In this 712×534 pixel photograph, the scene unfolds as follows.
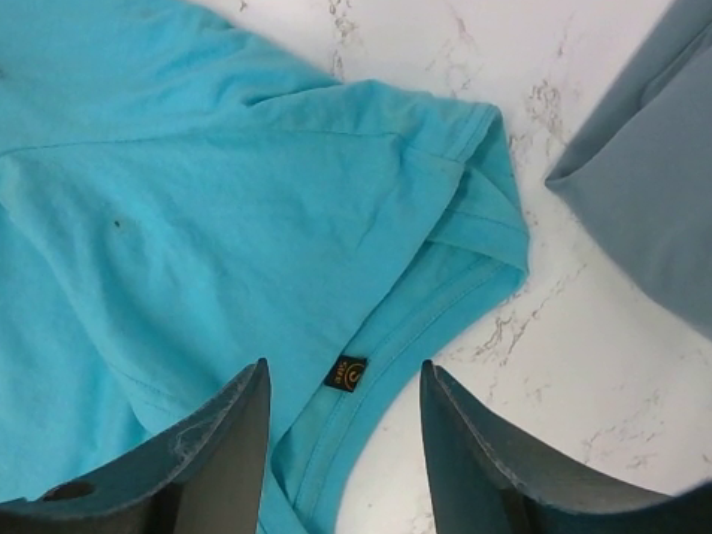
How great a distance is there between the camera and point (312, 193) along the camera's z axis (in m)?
0.27

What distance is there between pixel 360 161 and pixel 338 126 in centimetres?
1.9

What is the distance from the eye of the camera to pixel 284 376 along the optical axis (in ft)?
0.87

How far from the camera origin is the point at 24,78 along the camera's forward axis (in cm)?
26.2

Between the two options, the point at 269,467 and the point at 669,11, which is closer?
the point at 269,467

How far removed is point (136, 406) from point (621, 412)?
9.17 inches

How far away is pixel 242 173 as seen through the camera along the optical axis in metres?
0.27

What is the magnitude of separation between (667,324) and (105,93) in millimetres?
290

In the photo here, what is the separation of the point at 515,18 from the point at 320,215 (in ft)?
0.44

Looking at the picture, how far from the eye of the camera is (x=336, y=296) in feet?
0.89

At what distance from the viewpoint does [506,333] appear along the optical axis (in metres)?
0.28

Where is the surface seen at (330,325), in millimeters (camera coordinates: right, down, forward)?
(-12, 27, 269)

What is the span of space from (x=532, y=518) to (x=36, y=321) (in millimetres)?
263

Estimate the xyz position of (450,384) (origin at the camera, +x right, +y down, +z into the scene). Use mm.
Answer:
(21, 26, 129)

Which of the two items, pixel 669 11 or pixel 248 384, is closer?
pixel 248 384

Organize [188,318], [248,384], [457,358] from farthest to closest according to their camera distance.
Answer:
[457,358]
[188,318]
[248,384]

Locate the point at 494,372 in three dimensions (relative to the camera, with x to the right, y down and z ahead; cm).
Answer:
(6.8, 5.2, 28.4)

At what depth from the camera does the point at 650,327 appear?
0.29 m

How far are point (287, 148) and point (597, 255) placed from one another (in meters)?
0.16

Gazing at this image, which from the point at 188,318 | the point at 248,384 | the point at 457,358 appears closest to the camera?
the point at 248,384

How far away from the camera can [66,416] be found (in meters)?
0.27

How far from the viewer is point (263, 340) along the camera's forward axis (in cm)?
26.5

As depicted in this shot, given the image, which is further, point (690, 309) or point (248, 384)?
point (690, 309)
